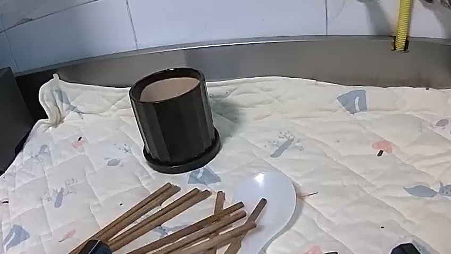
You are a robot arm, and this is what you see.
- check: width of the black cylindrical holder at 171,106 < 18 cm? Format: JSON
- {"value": true}
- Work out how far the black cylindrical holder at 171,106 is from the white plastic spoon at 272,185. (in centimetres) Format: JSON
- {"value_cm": 15.4}
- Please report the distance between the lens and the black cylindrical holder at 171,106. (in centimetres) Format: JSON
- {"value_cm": 38.2}
